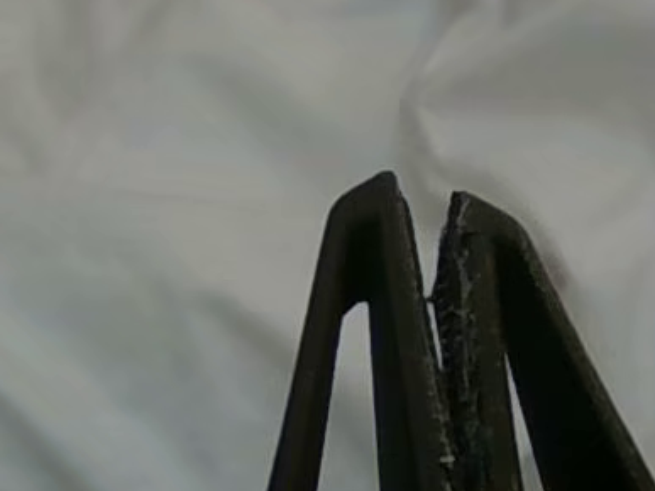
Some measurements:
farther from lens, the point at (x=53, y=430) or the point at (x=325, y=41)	point at (x=325, y=41)
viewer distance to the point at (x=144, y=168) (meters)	0.48
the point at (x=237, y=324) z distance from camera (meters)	0.40
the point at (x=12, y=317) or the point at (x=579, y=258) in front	point at (x=579, y=258)
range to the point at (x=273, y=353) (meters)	0.40
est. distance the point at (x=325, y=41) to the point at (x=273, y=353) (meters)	0.16
